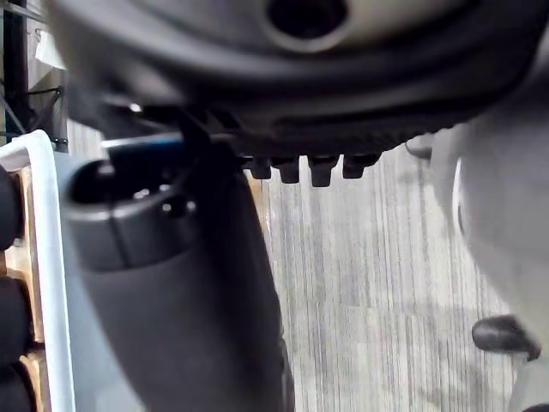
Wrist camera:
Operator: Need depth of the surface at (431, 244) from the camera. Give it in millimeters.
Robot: 620 mm.
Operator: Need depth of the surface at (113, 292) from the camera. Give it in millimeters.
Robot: 58 mm.
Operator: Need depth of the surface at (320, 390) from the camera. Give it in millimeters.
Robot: 824 mm.
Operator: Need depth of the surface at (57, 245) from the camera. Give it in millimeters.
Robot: 410 mm.
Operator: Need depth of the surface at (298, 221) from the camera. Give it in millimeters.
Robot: 793 mm.
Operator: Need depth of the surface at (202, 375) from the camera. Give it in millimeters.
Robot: 61 mm.
